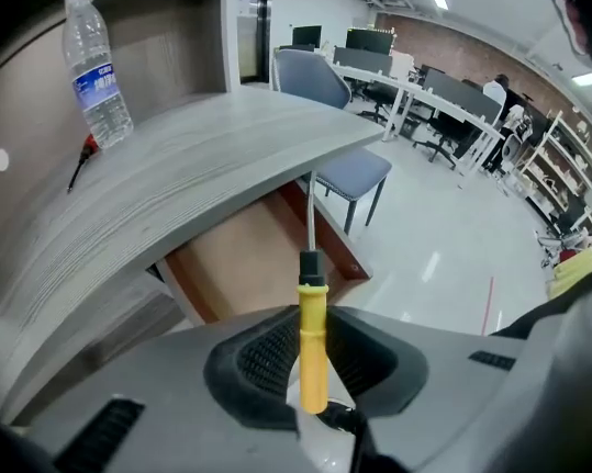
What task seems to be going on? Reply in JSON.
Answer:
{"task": "moving a yellow screwdriver into or out of the open drawer"}
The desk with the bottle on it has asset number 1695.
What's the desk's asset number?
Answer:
The desk's asset number is 1695.
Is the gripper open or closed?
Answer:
The gripper is closed around the object it's holding.
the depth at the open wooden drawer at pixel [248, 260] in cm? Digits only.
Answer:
22.7
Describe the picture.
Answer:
A gripper holds a yellow-handled screwdriver near an open drawer under a grey wood-grain desk with a water bottle on it, in an office with chairs, desks and shelves behind.
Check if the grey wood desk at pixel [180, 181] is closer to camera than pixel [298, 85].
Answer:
Yep.
